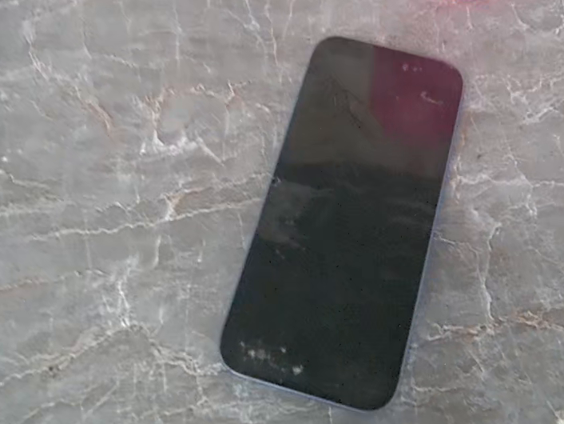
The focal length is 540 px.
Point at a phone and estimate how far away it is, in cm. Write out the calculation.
Location: (322, 308)
Edges: (301, 392), (389, 49)
Size in pixels = sqrt((389 - 301)^2 + (392 - 49)^2) = 354 px
Actual size ≈ 14.4 cm
Depth = focal length * actual size / size in pixels = 540 * 14.4 / 354 = 22.0 cm
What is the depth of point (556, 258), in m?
0.229
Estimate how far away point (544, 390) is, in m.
0.211
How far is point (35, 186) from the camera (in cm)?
23.1
